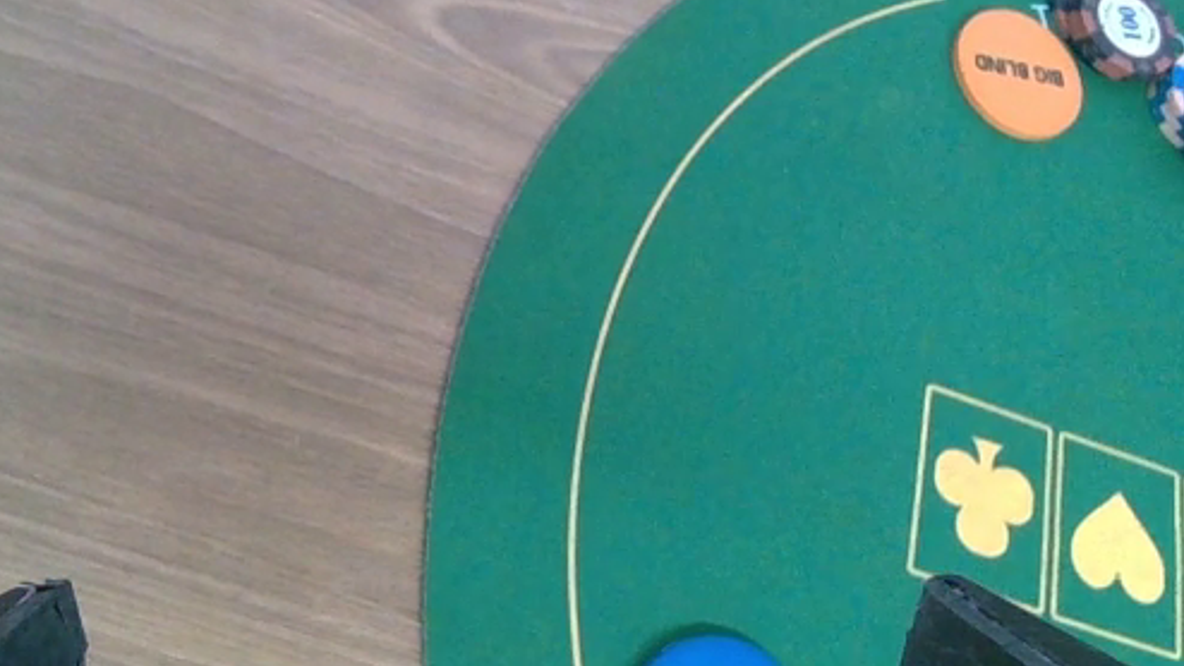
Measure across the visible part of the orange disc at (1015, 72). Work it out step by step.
True size: about 4.9 cm
Edges: (966, 23), (1069, 126)
Apparent size = sqrt((1069 - 966)^2 + (126 - 23)^2) = 146 px
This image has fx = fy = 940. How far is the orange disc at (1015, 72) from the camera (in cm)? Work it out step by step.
Distance from the camera = focal length * true size / apparent size = 940 * 4.9 / 146 = 31.5 cm
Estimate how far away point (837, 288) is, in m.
0.275
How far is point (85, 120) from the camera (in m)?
0.241
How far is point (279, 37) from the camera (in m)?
0.261
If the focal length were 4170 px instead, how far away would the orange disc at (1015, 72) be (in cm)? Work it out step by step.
Distance from the camera = focal length * true size / apparent size = 4170 * 4.9 / 146 = 140.0 cm
